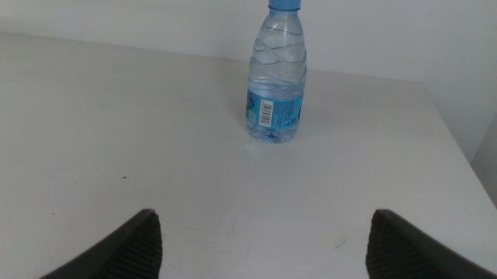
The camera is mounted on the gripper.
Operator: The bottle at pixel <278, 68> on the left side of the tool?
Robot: nope
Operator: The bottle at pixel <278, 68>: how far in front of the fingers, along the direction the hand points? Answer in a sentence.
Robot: Depth-wise, along the approach, the bottle at pixel <278, 68> lies in front of the fingers by 278 mm.
